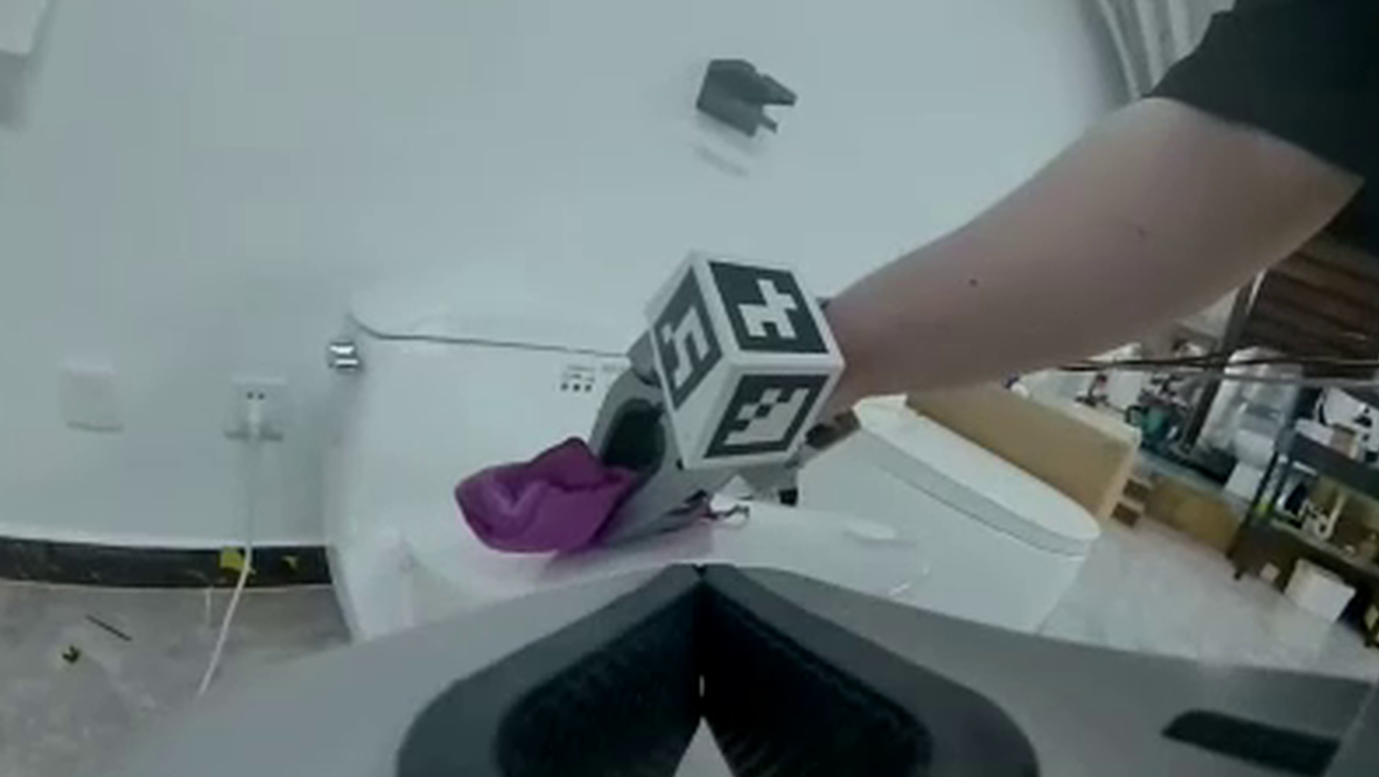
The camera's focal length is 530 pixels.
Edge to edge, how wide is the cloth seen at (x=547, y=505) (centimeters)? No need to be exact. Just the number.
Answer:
6
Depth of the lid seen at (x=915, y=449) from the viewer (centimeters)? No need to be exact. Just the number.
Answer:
111
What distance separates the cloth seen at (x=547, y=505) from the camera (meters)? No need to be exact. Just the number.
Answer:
0.29
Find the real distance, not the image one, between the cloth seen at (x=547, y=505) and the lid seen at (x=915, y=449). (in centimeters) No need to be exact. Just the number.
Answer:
102
